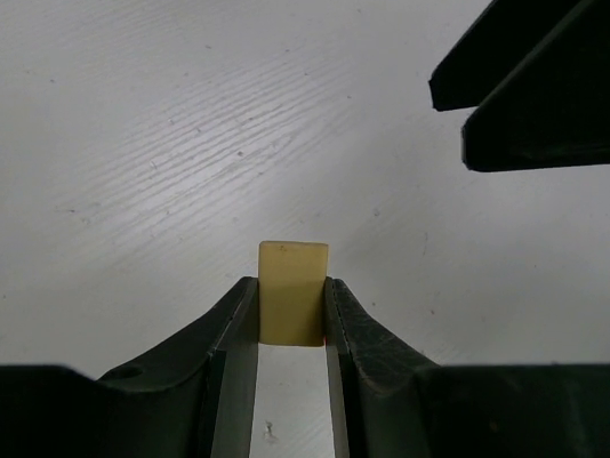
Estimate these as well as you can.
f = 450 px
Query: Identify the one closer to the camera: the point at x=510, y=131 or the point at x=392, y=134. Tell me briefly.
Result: The point at x=510, y=131 is the nearer one.
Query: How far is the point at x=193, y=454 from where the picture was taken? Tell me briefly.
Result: It's roughly 65 mm from the lens.
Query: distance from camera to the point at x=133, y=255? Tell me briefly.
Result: Around 215 mm.
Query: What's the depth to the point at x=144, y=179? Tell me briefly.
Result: I'd estimate 224 mm.
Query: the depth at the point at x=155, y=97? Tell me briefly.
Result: Looks like 235 mm.
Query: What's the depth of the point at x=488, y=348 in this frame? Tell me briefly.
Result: Estimated at 255 mm.
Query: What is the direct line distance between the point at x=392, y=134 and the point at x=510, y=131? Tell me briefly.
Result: Around 178 mm.
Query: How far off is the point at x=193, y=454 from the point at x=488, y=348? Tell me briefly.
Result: Best guess: 229 mm.
